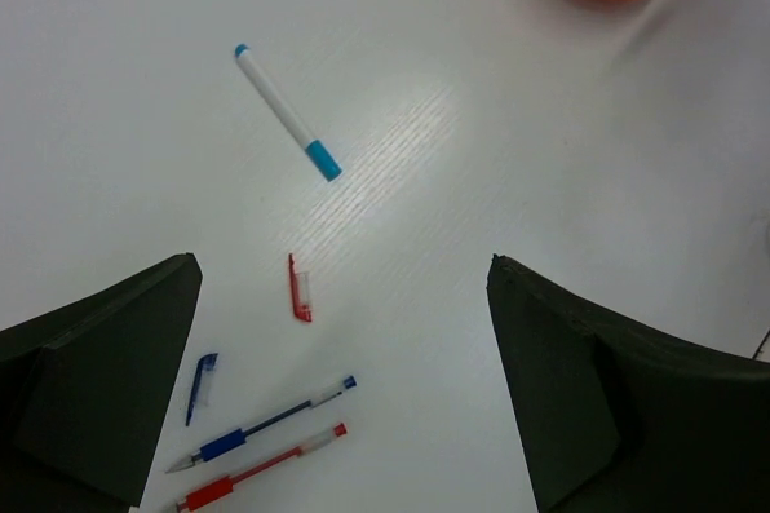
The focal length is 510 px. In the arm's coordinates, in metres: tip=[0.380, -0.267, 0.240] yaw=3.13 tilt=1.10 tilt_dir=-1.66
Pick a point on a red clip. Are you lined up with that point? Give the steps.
Red clip: at (300, 300)
Spot straight below the gripper: (309, 297)
Offset right in the image ~ -0.007 m
Offset up in the image ~ -0.002 m
Image right, in the arm's axes = (cos(yaw), sin(yaw)) = (cos(3.13), sin(3.13)) = (-1.000, 0.012)
Image up, in the arm's axes = (-sin(yaw), cos(yaw)) = (-0.012, -1.000)
Move = offset right * image right + offset up * image up = -0.007 * (-1.000, 0.012) + (-0.002) * (-0.012, -1.000) = (0.007, 0.002) m
New position = tip + move = (0.380, -0.267) + (0.007, 0.002) = (0.387, -0.265) m
Distance to move = sqrt(0.007**2 + 0.002**2) = 0.007 m
Lined up (within 0.02 m)? 0.007 < 0.02, so yes
